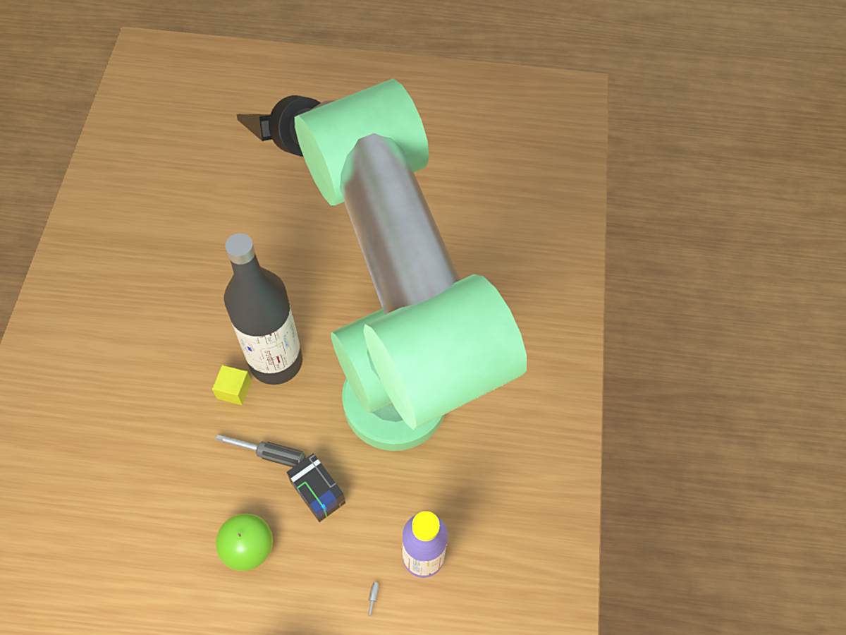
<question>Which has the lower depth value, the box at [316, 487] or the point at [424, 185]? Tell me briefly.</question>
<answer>The closer one is the box at [316, 487].</answer>
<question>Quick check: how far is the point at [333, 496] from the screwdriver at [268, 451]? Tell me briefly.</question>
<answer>Estimated: 5 inches.</answer>
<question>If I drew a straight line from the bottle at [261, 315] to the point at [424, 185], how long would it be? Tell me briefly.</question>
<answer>~17 inches</answer>
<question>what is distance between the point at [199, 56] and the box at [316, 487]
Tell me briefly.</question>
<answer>My estimate is 32 inches.</answer>
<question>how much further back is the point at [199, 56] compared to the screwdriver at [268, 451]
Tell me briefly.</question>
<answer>It's 14 inches deeper.</answer>
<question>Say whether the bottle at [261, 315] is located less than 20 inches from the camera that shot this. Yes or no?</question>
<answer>No.</answer>
